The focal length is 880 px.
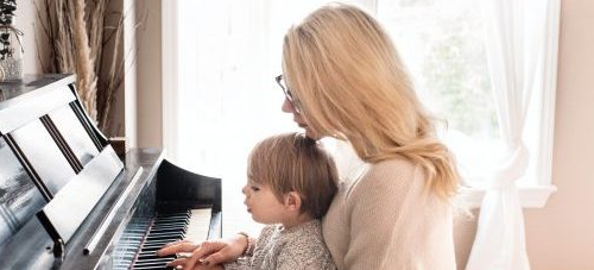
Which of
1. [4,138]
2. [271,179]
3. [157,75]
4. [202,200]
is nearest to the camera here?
[4,138]

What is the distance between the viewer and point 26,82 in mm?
2204

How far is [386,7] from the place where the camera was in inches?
167

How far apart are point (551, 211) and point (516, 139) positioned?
1.47 feet

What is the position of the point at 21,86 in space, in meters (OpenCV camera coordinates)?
(-0.66, -0.12, 2.09)

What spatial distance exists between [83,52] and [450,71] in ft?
6.36

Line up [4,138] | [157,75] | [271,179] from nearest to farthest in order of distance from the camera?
[4,138]
[271,179]
[157,75]

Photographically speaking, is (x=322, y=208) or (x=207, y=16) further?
(x=207, y=16)

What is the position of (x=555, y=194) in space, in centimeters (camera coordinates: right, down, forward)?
(127, 29, 437)

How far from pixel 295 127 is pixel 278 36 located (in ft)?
1.50

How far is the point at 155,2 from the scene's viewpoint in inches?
154

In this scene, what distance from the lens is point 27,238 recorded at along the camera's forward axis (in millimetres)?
1583

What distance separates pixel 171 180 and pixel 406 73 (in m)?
1.02

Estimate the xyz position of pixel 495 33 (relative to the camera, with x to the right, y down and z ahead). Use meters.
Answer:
(0.93, -0.47, 4.16)

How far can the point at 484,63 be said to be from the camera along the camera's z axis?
14.2 ft

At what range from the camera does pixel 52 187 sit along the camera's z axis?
6.08ft

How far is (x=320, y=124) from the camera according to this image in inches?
74.5

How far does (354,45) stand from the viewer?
188 cm

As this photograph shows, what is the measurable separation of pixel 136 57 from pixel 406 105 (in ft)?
7.39

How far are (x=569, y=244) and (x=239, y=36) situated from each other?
6.40ft

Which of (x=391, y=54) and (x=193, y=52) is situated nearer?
(x=391, y=54)

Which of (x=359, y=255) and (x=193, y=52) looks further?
(x=193, y=52)

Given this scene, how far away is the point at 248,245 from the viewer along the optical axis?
2212 millimetres
